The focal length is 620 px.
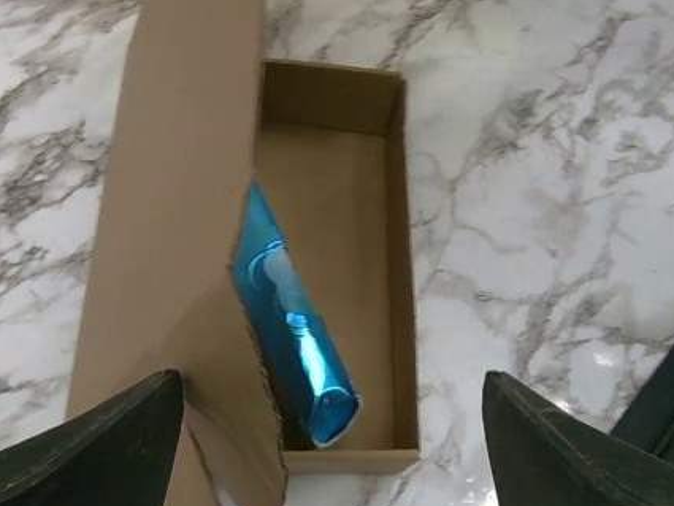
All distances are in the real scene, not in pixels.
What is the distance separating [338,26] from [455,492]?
38.0cm

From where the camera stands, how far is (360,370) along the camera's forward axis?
1.316 feet

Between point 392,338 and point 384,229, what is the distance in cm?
8.4

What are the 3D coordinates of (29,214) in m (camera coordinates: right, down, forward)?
(-0.206, -0.025, 0.425)

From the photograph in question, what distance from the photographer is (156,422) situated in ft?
0.423

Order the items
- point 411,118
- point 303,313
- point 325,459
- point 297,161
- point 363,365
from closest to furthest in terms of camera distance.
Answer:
point 325,459
point 303,313
point 363,365
point 297,161
point 411,118

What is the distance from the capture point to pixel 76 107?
468 mm

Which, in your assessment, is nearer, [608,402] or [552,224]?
[608,402]

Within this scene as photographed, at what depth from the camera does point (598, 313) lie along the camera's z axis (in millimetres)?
441

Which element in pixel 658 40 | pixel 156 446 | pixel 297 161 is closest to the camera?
pixel 156 446

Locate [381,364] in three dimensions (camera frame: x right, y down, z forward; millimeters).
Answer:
(29, 73, 404)

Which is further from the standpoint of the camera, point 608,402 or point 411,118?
point 411,118

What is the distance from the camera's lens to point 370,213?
0.455 metres

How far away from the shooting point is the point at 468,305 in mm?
432

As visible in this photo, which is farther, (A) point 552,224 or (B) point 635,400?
(A) point 552,224

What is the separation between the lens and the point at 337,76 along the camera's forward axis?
434 mm

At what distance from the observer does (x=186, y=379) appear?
16.2 centimetres

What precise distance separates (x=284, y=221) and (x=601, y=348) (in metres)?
0.242

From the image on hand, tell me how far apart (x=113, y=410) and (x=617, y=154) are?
0.491 metres

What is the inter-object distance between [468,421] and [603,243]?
0.181 m

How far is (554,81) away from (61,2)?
1.331ft

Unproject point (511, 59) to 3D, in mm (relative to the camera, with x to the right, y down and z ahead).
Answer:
(149, -165, 541)

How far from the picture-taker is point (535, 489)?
0.102 meters
